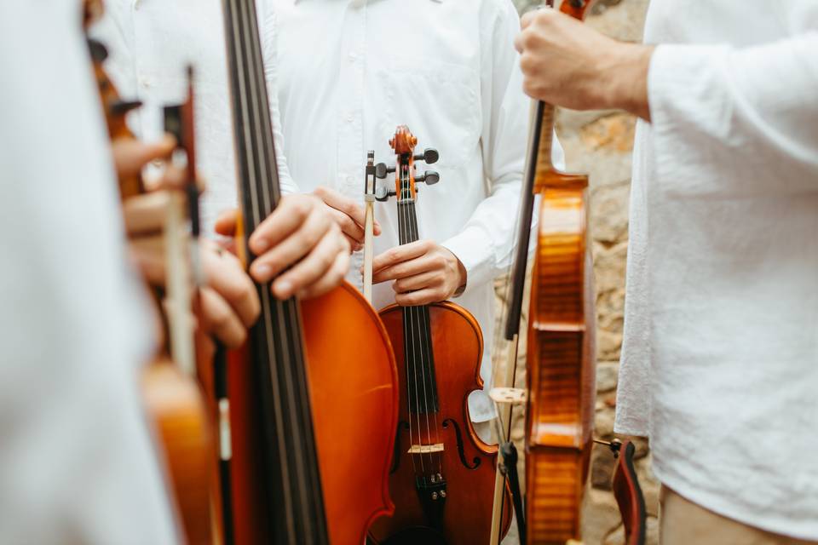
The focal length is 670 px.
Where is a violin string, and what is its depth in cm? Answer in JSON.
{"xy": [428, 348], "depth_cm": 84.4}
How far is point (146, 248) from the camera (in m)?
0.421
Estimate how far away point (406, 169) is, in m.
0.871
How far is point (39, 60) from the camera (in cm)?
35.4
